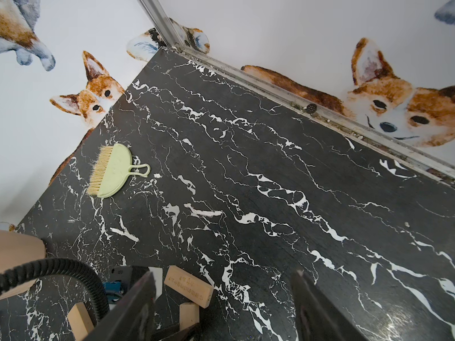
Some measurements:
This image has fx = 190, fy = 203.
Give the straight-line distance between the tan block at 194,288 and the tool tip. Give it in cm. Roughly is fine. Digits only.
21
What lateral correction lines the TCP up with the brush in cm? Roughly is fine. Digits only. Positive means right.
-25
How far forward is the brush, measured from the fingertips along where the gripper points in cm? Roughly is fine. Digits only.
32
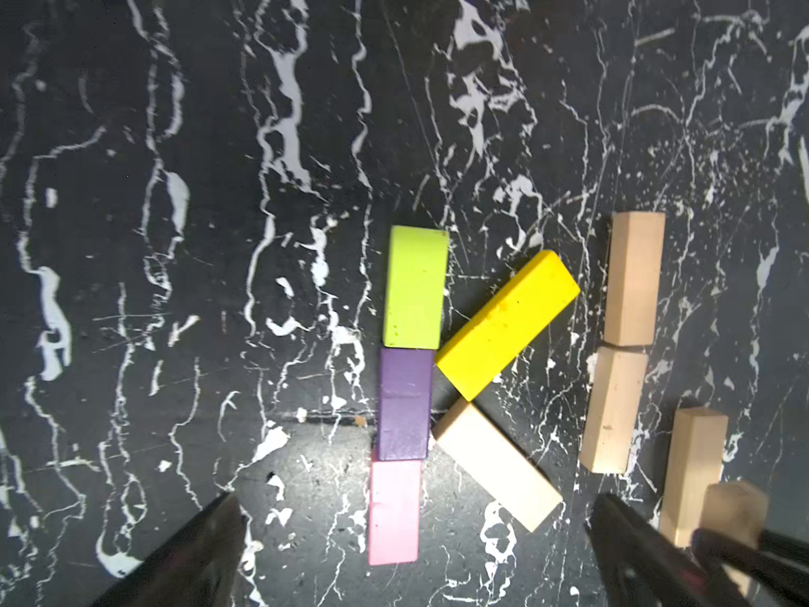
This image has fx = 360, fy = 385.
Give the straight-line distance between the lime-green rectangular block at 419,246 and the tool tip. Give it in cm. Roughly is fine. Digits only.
12
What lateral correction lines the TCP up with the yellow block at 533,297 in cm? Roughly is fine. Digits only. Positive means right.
6
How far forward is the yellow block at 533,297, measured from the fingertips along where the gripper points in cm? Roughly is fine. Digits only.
12
